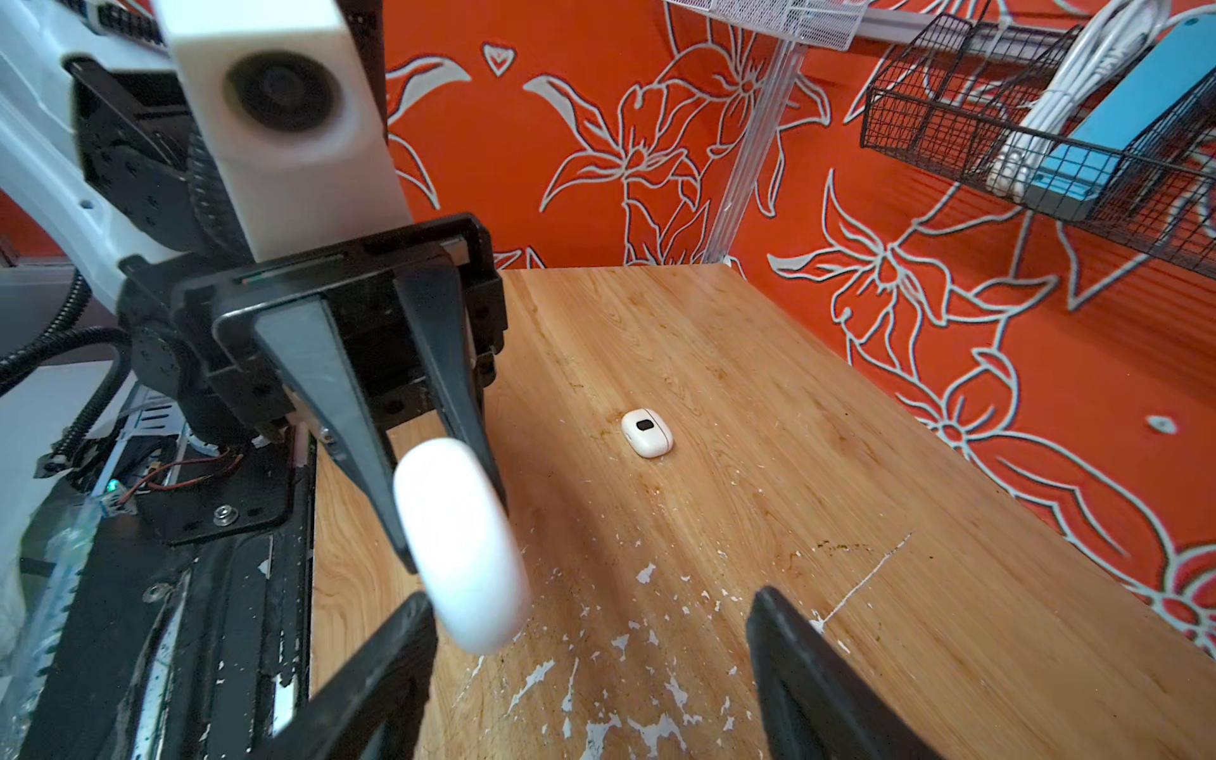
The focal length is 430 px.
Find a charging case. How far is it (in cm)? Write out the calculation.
Pixel: (461, 546)
Edges: (415, 564), (510, 527)
Span in pixels = √((510 − 415)² + (564 − 527)²) = 102 px
Physical span ≈ 2.2 cm
Depth = focal length × physical span ÷ span in pixels = 430 × 2.2 ÷ 102 = 9.3 cm
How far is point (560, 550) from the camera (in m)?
0.342
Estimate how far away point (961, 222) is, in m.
0.550
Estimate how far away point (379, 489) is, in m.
0.111
